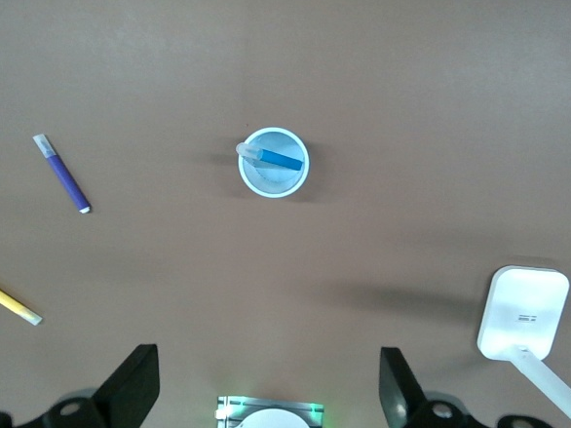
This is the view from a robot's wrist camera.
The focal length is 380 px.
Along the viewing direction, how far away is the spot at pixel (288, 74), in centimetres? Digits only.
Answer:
54.8
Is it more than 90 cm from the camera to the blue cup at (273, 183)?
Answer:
no
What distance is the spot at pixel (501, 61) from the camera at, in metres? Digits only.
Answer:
0.529
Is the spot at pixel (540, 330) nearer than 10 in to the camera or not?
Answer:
no
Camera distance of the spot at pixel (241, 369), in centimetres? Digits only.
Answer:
67.7
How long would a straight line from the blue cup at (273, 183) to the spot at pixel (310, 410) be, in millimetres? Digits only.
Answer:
437
